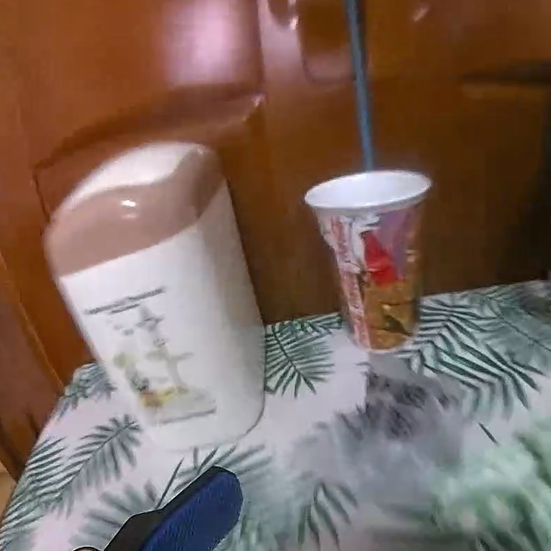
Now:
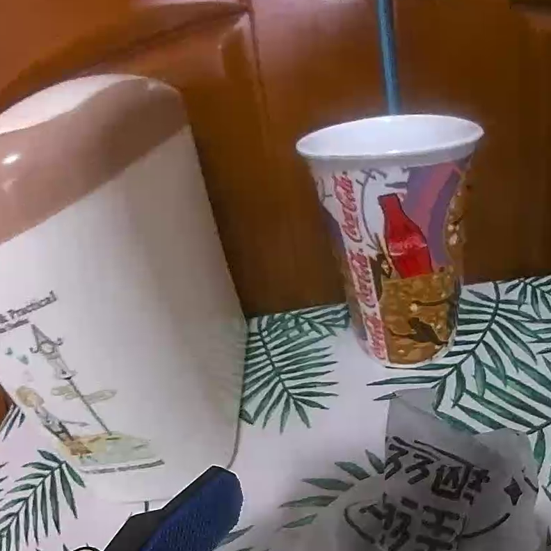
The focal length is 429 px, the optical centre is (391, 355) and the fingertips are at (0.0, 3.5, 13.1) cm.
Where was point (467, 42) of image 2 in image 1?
[422, 111]
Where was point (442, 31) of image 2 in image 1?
[403, 104]
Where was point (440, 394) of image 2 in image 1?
[407, 368]
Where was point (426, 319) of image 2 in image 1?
[396, 315]
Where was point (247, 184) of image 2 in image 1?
[265, 221]
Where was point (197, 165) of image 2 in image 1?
[231, 207]
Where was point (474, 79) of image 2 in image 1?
[429, 139]
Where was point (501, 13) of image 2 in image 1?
[448, 87]
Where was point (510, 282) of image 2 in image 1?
[462, 292]
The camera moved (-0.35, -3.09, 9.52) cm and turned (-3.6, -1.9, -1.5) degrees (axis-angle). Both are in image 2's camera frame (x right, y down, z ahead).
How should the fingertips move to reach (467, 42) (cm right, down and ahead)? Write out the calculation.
In image 1: (422, 111)
Lens distortion: too large to triangulate
Estimated depth: about 20.4 cm
Right of the camera: about 4.5 cm
Down from the camera: about -18.8 cm
Offset = (right, down, depth) - fingertips = (4.5, -18.8, 20.4) - (0.0, 3.5, 13.1) = (4.5, -22.3, 7.3) cm
Between the fingers? no
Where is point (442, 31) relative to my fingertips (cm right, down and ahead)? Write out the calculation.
In image 1: (403, 104)
Lens distortion: too large to triangulate
Estimated depth: about 19.9 cm
Right of the camera: about 3.0 cm
Down from the camera: about -19.1 cm
Offset = (right, down, depth) - fingertips = (3.0, -19.1, 19.9) - (0.0, 3.5, 13.1) = (3.0, -22.6, 6.8) cm
Between the fingers? no
